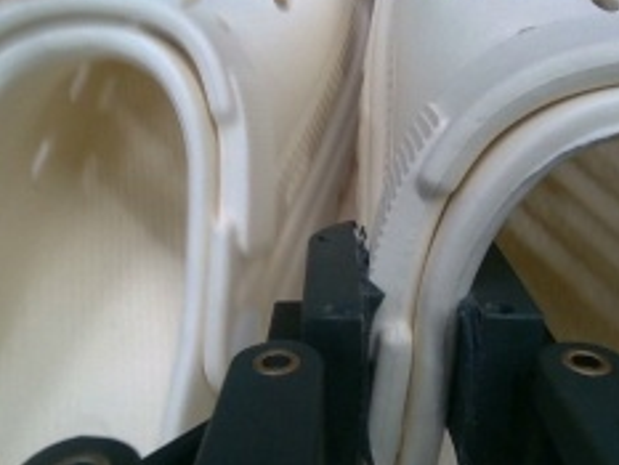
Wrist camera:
Camera-to-pixel 447,277 range?
3.2 inches
Camera-to-pixel 410,365 range?
3.3 inches
Camera-to-pixel 362,373 range?
3.1 inches
Camera-to-pixel 583,437 range?
2.3 inches
Camera-to-pixel 373,354 range?
3.3 inches
Camera-to-pixel 160,312 range?
7.9 inches
